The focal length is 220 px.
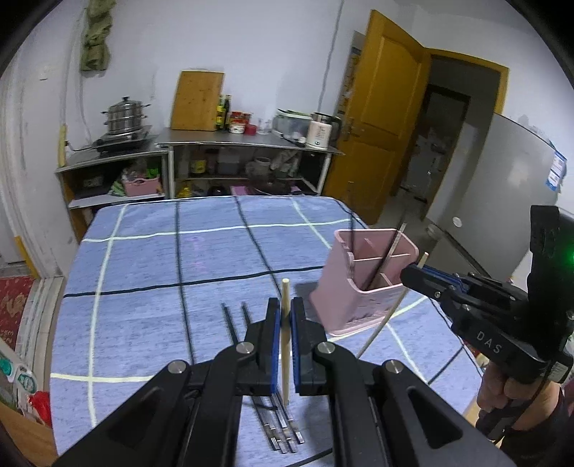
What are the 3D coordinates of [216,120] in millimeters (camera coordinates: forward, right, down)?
(1311, -470, -878)

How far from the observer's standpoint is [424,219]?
2763mm

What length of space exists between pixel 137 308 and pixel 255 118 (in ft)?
5.196

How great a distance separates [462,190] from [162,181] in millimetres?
3189

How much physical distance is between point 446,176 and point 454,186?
7.23 inches

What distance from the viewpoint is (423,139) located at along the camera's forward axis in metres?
2.839

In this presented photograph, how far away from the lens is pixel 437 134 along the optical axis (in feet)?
9.003

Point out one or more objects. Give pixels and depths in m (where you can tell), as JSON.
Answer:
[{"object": "wooden chopstick", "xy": [285, 334]}, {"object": "kettle", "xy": [319, 135], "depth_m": 1.271}, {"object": "yellow door", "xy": [384, 126], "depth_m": 1.480}, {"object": "pink divided utensil holder", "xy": [366, 287]}, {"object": "wooden cutting board", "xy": [197, 99], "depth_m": 1.167}, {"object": "blue checked cloth", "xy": [161, 266], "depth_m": 0.367}]

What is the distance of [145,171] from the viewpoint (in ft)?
3.359

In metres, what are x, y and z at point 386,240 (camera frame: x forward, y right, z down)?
(0.364, 0.184, -0.011)

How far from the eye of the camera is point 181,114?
119.5 centimetres

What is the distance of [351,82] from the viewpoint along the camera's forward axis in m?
1.272

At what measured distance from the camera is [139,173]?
3.320ft

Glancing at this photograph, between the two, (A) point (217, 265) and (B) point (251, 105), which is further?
(B) point (251, 105)

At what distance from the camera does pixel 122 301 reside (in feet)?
0.939

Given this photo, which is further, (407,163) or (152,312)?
(407,163)

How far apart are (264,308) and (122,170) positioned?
126.7cm
